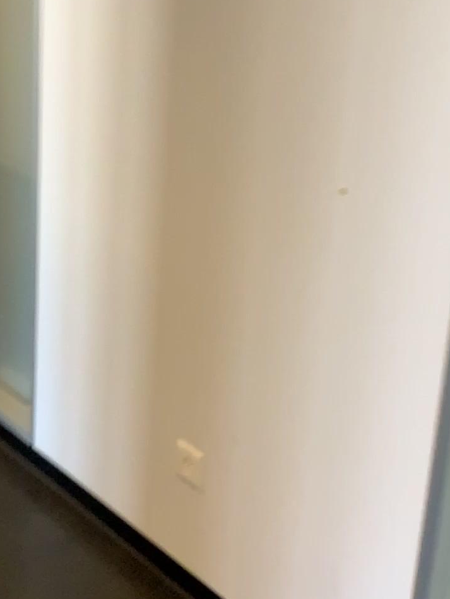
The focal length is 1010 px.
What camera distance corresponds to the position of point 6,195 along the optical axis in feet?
9.39

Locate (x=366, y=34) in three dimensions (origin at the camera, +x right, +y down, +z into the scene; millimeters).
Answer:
(236, -441, 1672)

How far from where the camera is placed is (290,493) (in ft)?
6.76

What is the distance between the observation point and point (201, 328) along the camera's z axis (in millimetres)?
2175

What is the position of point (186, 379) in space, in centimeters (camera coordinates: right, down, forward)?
(-9, 18, 225)

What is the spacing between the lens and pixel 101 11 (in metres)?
2.22

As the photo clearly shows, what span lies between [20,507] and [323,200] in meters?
1.27

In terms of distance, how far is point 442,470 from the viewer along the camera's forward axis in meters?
1.74

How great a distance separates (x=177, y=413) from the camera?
230 cm

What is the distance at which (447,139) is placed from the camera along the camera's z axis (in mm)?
1597

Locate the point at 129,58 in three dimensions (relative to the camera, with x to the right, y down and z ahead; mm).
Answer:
(-208, -525, 2173)

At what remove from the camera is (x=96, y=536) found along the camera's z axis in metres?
2.53

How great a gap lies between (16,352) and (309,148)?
151 cm

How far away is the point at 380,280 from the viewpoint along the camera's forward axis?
1765 millimetres
